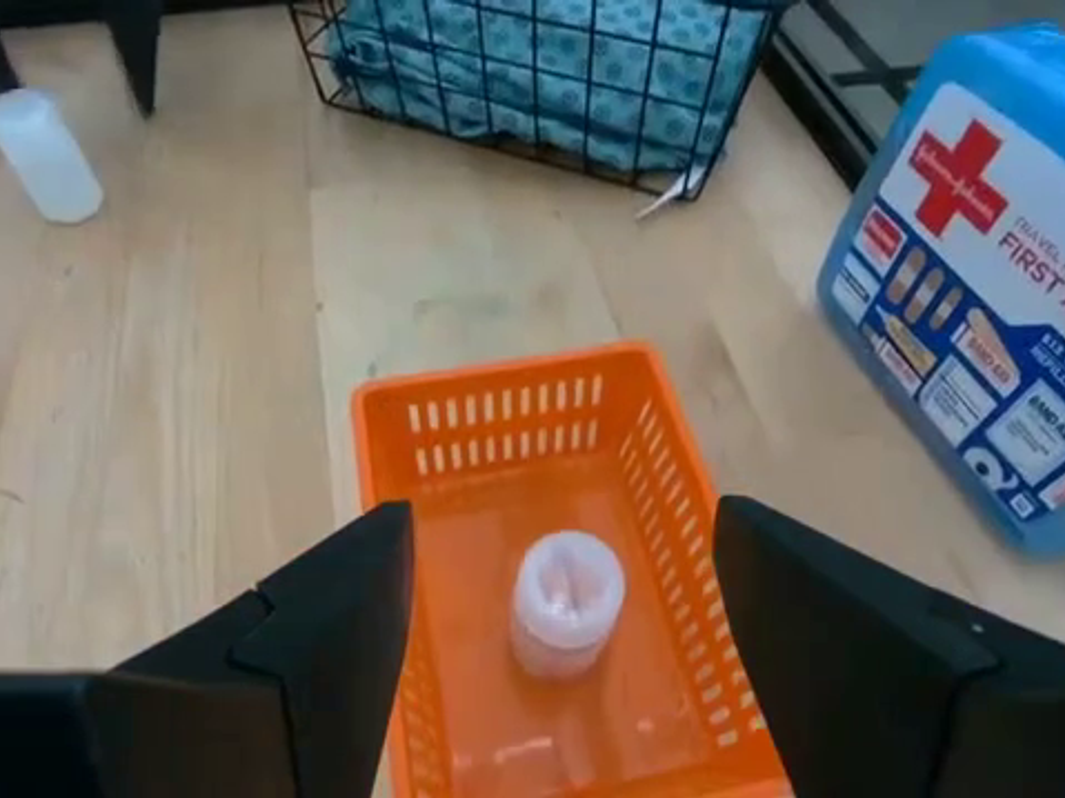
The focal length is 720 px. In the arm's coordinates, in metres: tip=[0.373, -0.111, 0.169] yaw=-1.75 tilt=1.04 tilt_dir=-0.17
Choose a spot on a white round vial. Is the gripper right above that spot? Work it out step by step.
White round vial: pixel (570, 587)
Spot straight below the gripper: (527, 771)
Error right in the picture ≈ 0.013 m
Error up in the picture ≈ 0.042 m
Picture right, in the arm's axes = (cos(yaw), sin(yaw)) = (cos(-1.75), sin(-1.75)) = (-0.178, -0.984)
Picture up, in the arm's axes = (-sin(yaw), cos(yaw)) = (0.984, -0.178)
Move = error right × picture right + error up × picture up = 0.013 × (-0.178, -0.984) + 0.042 × (0.984, -0.178) = (0.039, -0.020) m
New position = tip + move = (0.373, -0.111) + (0.039, -0.020) = (0.412, -0.131) m
Distance to move = √(0.039² + (-0.020)²) = 0.044 m
Lined up (within 0.02 m)? 0.044 ≥ 0.02, so no
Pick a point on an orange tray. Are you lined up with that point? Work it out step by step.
Orange tray: pixel (530, 447)
Spot straight below the gripper: (527, 771)
Error right in the picture ≈ 0.003 m
Error up in the picture ≈ 0.116 m
Picture right, in the arm's axes = (cos(yaw), sin(yaw)) = (cos(-1.75), sin(-1.75)) = (-0.178, -0.984)
Picture up, in the arm's axes = (-sin(yaw), cos(yaw)) = (0.984, -0.178)
Move = error right × picture right + error up × picture up = 0.003 × (-0.178, -0.984) + 0.116 × (0.984, -0.178) = (0.114, -0.024) m
New position = tip + move = (0.373, -0.111) + (0.114, -0.024) = (0.487, -0.135) m
Distance to move = √(0.114² + (-0.024)²) = 0.116 m
Lined up (within 0.02 m)? 0.116 ≥ 0.02, so no
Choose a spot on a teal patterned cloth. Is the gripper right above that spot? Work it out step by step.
Teal patterned cloth: pixel (448, 85)
Spot straight below the gripper: (527, 771)
Error right in the picture ≈ -0.037 m
Error up in the picture ≈ 0.333 m
Picture right, in the arm's axes = (cos(yaw), sin(yaw)) = (cos(-1.75), sin(-1.75)) = (-0.178, -0.984)
Picture up, in the arm's axes = (-sin(yaw), cos(yaw)) = (0.984, -0.178)
Move = error right × picture right + error up × picture up = -0.037 × (-0.178, -0.984) + 0.333 × (0.984, -0.178) = (0.334, -0.023) m
New position = tip + move = (0.373, -0.111) + (0.334, -0.023) = (0.707, -0.134) m
Distance to move = √(0.334² + (-0.023)²) = 0.335 m
Lined up (within 0.02 m)? 0.335 ≥ 0.02, so no
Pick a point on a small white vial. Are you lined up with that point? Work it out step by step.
Small white vial: pixel (27, 125)
Spot straight below the gripper: (527, 771)
Error right in the picture ≈ -0.238 m
Error up in the picture ≈ 0.268 m
Picture right, in the arm's axes = (cos(yaw), sin(yaw)) = (cos(-1.75), sin(-1.75)) = (-0.178, -0.984)
Picture up, in the arm's axes = (-sin(yaw), cos(yaw)) = (0.984, -0.178)
Move = error right × picture right + error up × picture up = -0.238 × (-0.178, -0.984) + 0.268 × (0.984, -0.178) = (0.306, 0.186) m
New position = tip + move = (0.373, -0.111) + (0.306, 0.186) = (0.679, 0.075) m
Distance to move = √(0.306² + 0.186²) = 0.358 m
Lined up (within 0.02 m)? 0.358 ≥ 0.02, so no
